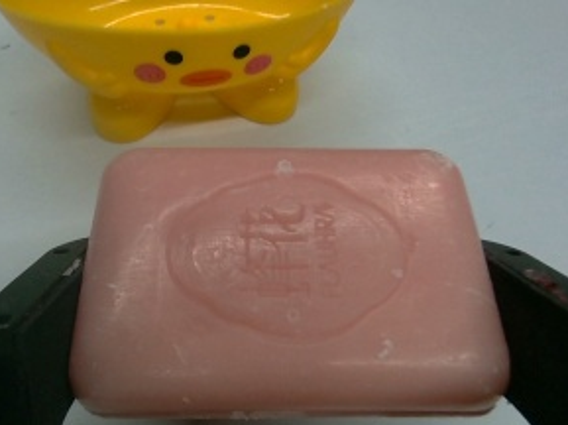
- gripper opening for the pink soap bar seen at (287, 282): 5 centimeters
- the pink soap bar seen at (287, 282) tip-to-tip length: 7 centimeters
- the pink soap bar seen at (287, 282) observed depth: 7 centimeters
